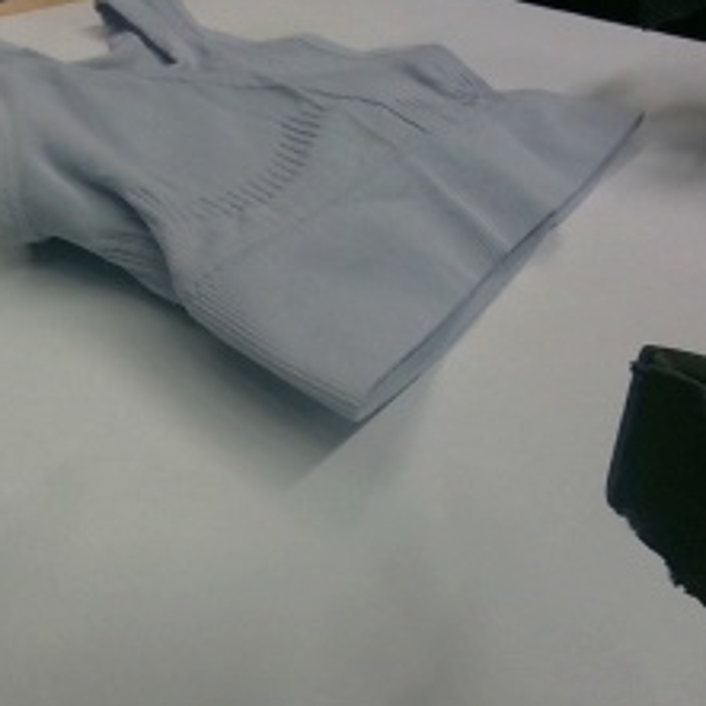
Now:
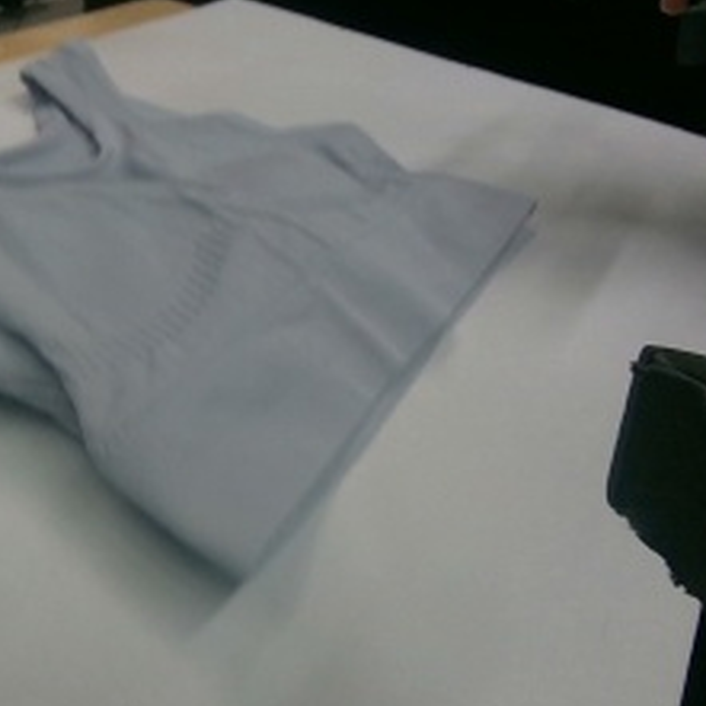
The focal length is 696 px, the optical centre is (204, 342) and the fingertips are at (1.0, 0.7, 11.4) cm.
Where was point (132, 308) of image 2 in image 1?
[219, 174]
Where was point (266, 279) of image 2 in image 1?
[360, 156]
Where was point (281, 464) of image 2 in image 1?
[384, 320]
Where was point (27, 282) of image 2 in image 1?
[110, 145]
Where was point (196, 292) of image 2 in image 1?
[286, 163]
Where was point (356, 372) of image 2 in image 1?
[457, 250]
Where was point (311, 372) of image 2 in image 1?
[411, 243]
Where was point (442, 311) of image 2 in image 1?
[548, 205]
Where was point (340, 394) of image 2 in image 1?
[441, 269]
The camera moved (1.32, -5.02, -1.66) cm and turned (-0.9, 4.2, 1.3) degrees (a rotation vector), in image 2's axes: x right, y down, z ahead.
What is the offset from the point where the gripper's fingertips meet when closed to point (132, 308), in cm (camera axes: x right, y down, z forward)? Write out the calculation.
Same point in image 1: (219, 174)
Lens distortion: small
With the camera's turn undone = (219, 174) rotated by (0.9, -4.2, -1.3) degrees = (164, 162)
Shift in y = 162 − 308 = -146 px
Pixels from centre = 162 − 342 = -180 px
Depth = (focal length × move down − pixels from centre × move ahead) ÷ shift = (696 × (-5.02) − (-180) × (-1.66)) ÷ (-146) = (-3493.92 − 298.8) ÷ (-146) = -3792.72 ÷ (-146) = 26.0 cm
Right of the camera = (x − centre x) × depth ÷ focal length = (132 − 204) × 26.0 ÷ 696 = -2.7 cm
Down from the camera = (y − centre y) × depth ÷ focal length = (308 − 342) × 26.0 ÷ 696 = -1.3 cm
Offset = (right, down, depth) − fingertips = (-2.7, -1.3, 26.0) − (1.0, 0.7, 11.4) = (-3.7, -2.0, 14.6) cm
Between the fingers? no
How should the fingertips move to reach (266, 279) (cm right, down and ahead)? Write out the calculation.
Same point in image 1: (360, 156)
Lens distortion: small
With the camera's turn undone = (360, 156) rotated by (0.9, -4.2, -1.3) degrees = (303, 144)
Shift in y = 144 − 279 = -135 px
Pixels from centre = 144 − 342 = -198 px
Depth = (focal length × move down − pixels from centre × move ahead) ÷ shift = (696 × (-5.02) − (-198) × (-1.66)) ÷ (-135) = (-3493.92 − 328.68) ÷ (-135) = -3822.6 ÷ (-135) = 28.3 cm
Right of the camera = (x − centre x) × depth ÷ focal length = (266 − 204) × 28.3 ÷ 696 = 2.5 cm
Down from the camera = (y − centre y) × depth ÷ focal length = (279 − 342) × 28.3 ÷ 696 = -2.6 cm
Offset = (right, down, depth) − fingertips = (2.5, -2.6, 28.3) − (1.0, 0.7, 11.4) = (1.5, -3.3, 16.9) cm
Between the fingers? no
